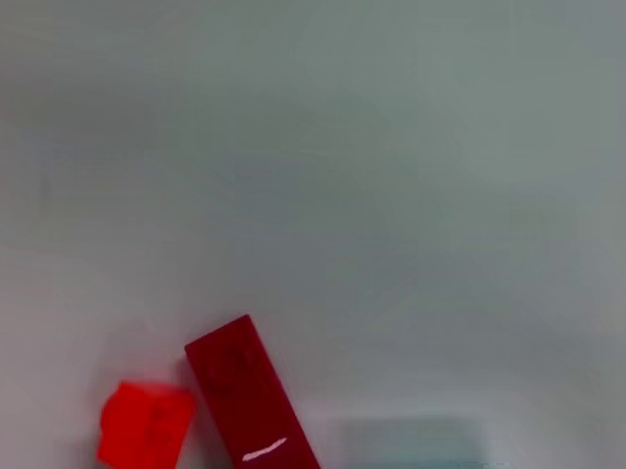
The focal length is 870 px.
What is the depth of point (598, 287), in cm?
20.3
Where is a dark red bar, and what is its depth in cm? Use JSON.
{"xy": [243, 389], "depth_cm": 18.0}
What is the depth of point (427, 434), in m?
0.195
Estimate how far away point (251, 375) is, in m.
0.181
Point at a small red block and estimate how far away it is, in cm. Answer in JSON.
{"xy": [147, 415], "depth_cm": 17.5}
